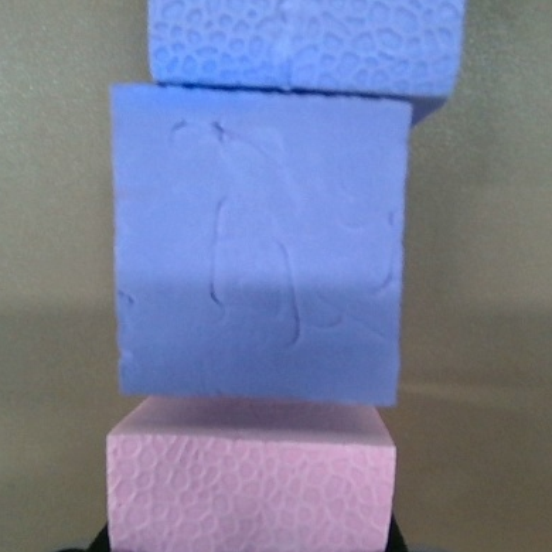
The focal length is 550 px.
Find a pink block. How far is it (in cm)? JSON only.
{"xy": [252, 506], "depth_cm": 11.9}
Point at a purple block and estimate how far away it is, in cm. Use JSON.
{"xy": [262, 201], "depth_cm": 10.9}
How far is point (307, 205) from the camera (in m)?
0.11
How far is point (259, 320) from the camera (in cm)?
11.3
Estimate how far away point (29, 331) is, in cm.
17.1
